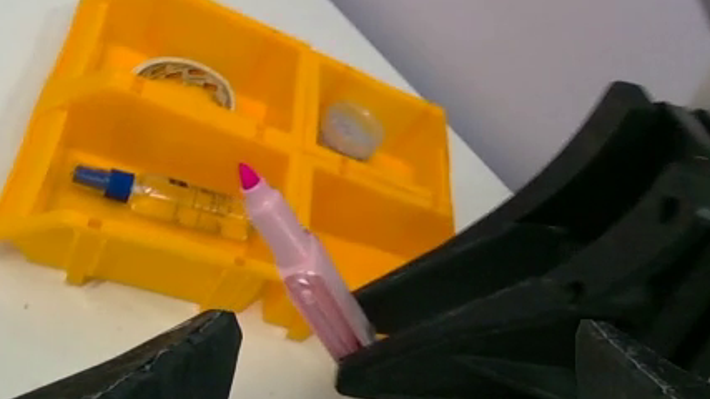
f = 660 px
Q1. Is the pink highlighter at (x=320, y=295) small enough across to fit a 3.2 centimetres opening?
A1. Yes.

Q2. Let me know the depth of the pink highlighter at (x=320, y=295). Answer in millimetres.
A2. 189 millimetres.

